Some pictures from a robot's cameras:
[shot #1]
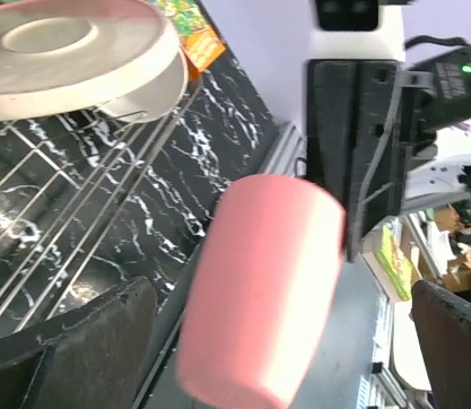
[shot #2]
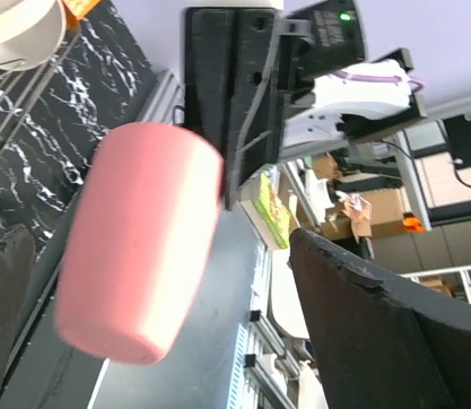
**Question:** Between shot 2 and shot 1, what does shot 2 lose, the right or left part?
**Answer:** left

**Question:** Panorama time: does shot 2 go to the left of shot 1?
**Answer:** no

